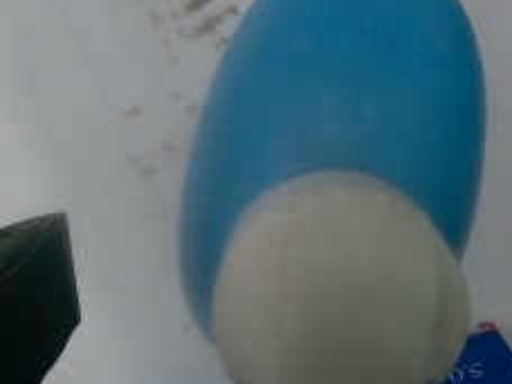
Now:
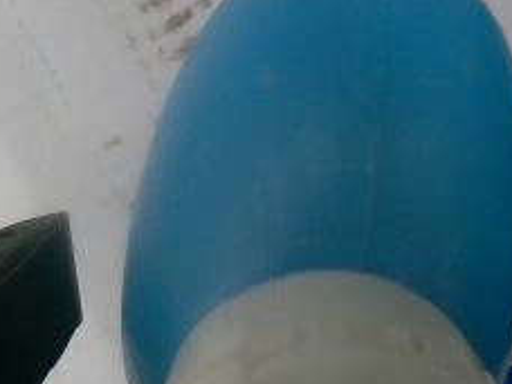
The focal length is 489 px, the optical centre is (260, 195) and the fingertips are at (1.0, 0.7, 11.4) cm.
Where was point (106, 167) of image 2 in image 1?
[125, 134]
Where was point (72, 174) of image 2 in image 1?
[94, 140]
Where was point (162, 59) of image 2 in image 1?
[182, 37]
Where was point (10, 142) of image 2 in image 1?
[38, 108]
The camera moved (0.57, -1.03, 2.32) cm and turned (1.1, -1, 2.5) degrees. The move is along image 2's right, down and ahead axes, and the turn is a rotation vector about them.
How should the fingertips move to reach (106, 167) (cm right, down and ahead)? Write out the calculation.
In image 1: (125, 134)
Lens distortion: small
Without the rotation = (125, 134) rotated by (-1.1, 1, -2.5) degrees = (132, 149)
Disparity in x = 132 - 106 = 26 px
Pixels from centre = 132 - 260 = -128 px
Depth = (focal length × move right - pixels from centre × move ahead) / disparity = (489 × 0.57 - (-128) × 2.32) / 26 = (278.73 - (-296.96)) / 26 = 575.69 / 26 = 22.1 cm
Right of the camera = (x - centre x) × depth / focal length = (106 - 260) × 22.1 / 489 = -7.0 cm
Down from the camera = (y - centre y) × depth / focal length = (167 - 195) × 22.1 / 489 = -1.3 cm
Offset = (right, down, depth) - fingertips = (-7.0, -1.3, 22.1) - (1.0, 0.7, 11.4) = (-8.0, -2.0, 10.7) cm
If I closed now, would that point be between the fingertips? no
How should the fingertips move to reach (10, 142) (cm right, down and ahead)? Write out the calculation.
In image 1: (38, 108)
Lens distortion: small
Without the rotation = (38, 108) rotated by (-1.1, 1, -2.5) degrees = (46, 128)
Disparity in x = 46 - 10 = 36 px
Pixels from centre = 46 - 260 = -214 px
Depth = (focal length × move right - pixels from centre × move ahead) / disparity = (489 × 0.57 - (-214) × 2.32) / 36 = (278.73 - (-496.48)) / 36 = 775.21 / 36 = 21.5 cm
Right of the camera = (x - centre x) × depth / focal length = (10 - 260) × 21.5 / 489 = -11.0 cm
Down from the camera = (y - centre y) × depth / focal length = (142 - 195) × 21.5 / 489 = -2.3 cm
Offset = (right, down, depth) - fingertips = (-11.0, -2.3, 21.5) - (1.0, 0.7, 11.4) = (-12.0, -3.0, 10.1) cm
If I closed now, would that point be between the fingertips? no
